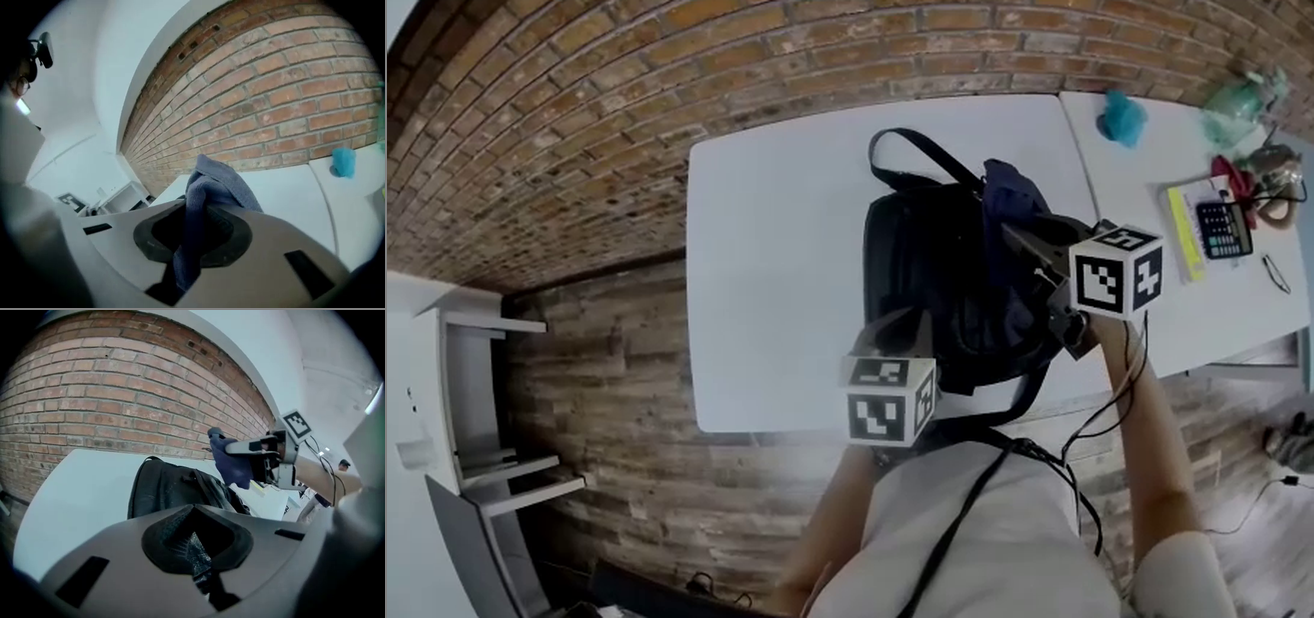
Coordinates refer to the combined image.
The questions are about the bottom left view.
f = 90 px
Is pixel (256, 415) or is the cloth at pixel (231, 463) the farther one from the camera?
pixel (256, 415)
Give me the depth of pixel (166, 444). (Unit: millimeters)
~494 millimeters
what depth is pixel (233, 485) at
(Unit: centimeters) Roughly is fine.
~49 centimeters
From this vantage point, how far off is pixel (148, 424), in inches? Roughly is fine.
~16 inches
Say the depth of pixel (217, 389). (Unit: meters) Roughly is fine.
~0.44 meters
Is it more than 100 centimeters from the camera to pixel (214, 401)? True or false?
false
